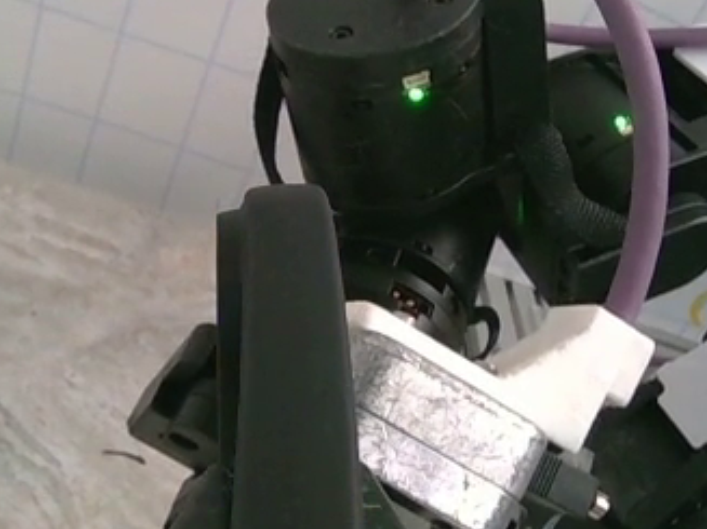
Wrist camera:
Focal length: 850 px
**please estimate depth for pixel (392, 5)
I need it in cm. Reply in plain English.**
Pixel (392, 5) sits 21.8 centimetres from the camera.

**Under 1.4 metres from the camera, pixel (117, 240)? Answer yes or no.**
yes

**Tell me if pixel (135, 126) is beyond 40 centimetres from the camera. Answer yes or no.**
yes

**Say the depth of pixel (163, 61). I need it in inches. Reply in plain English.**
Pixel (163, 61) has a depth from the camera of 27.5 inches.

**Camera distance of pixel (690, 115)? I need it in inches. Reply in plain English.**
The range from the camera to pixel (690, 115) is 11.4 inches.

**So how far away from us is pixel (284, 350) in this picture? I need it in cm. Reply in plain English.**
Pixel (284, 350) lies at roughly 8.2 centimetres from the camera.

